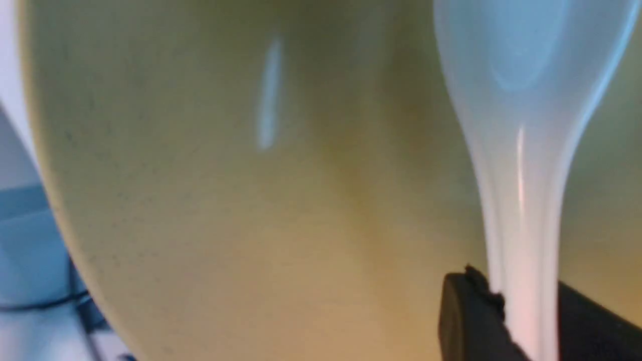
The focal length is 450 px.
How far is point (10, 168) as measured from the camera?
0.23m

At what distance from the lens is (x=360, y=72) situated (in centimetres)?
17.3

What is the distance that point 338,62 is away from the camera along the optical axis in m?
0.17

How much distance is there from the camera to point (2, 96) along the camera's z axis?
201 millimetres

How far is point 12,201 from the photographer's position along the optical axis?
0.24m

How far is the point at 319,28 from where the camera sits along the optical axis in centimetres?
16.6

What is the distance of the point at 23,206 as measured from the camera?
0.24m
